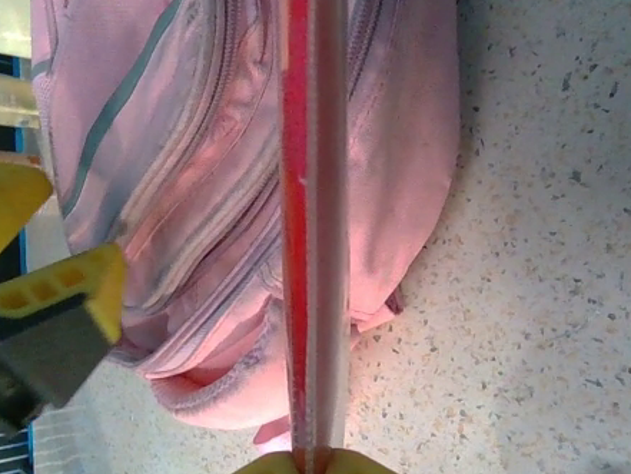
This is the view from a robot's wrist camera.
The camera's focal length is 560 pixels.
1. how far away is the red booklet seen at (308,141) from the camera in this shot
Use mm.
84 mm
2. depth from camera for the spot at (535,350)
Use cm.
20 cm
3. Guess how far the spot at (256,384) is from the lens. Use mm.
230 mm
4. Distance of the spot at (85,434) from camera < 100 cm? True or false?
true
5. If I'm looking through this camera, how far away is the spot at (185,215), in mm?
237 mm
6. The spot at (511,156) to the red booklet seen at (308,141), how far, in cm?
14 cm
